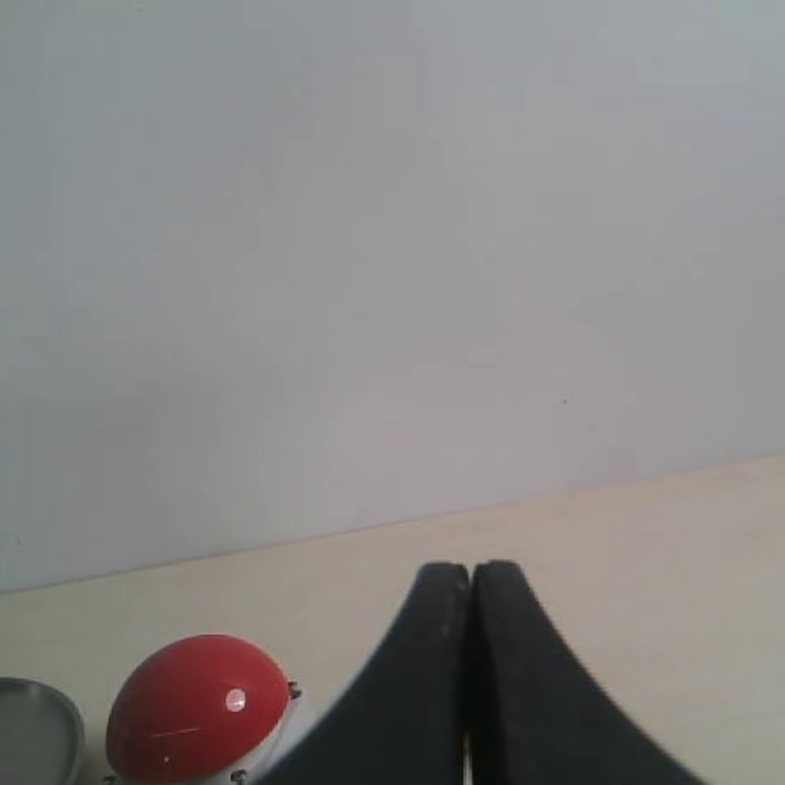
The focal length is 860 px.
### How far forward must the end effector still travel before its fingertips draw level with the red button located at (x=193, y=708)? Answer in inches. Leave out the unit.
9.4

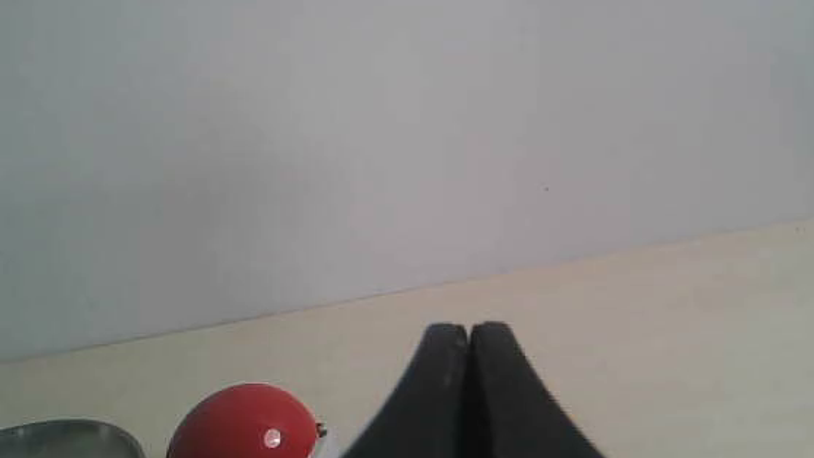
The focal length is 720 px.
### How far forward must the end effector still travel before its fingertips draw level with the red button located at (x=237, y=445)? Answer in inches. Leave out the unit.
9.5

